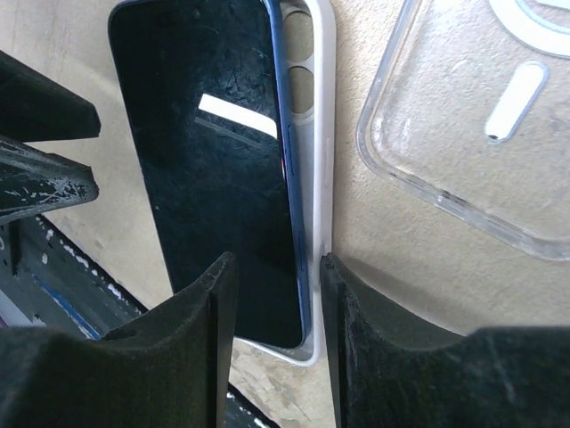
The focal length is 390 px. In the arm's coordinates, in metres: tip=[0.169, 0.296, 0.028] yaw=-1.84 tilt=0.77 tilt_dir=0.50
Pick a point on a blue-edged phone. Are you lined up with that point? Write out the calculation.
Blue-edged phone: at (199, 49)
Spot straight below the gripper: (281, 258)
Gap right in the picture ≈ -0.026 m
Gap up in the picture ≈ 0.076 m
Picture right, in the arm's axes = (cos(yaw), sin(yaw)) = (cos(-1.84), sin(-1.84)) = (-0.266, -0.964)
Picture up, in the arm's axes = (-sin(yaw), cos(yaw)) = (0.964, -0.266)
Move = gap right * picture right + gap up * picture up = -0.026 * (-0.266, -0.964) + 0.076 * (0.964, -0.266) = (0.080, 0.005) m
New position = tip + move = (0.169, 0.296) + (0.080, 0.005) = (0.249, 0.301) m
Length of the move = sqrt(0.080^2 + 0.005^2) = 0.080 m
Lined up (within 0.02 m)? 0.080 >= 0.02, so no
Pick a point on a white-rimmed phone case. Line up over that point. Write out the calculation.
White-rimmed phone case: at (311, 122)
Spot straight below the gripper: (281, 258)
Gap right in the picture ≈ 0.007 m
Gap up in the picture ≈ 0.052 m
Picture right, in the arm's axes = (cos(yaw), sin(yaw)) = (cos(-1.84), sin(-1.84)) = (-0.266, -0.964)
Picture up, in the arm's axes = (-sin(yaw), cos(yaw)) = (0.964, -0.266)
Move = gap right * picture right + gap up * picture up = 0.007 * (-0.266, -0.964) + 0.052 * (0.964, -0.266) = (0.048, -0.021) m
New position = tip + move = (0.169, 0.296) + (0.048, -0.021) = (0.217, 0.275) m
Length of the move = sqrt(0.048^2 + (-0.021)^2) = 0.052 m
Lined up to begin with (within 0.02 m)? 0.052 >= 0.02, so no
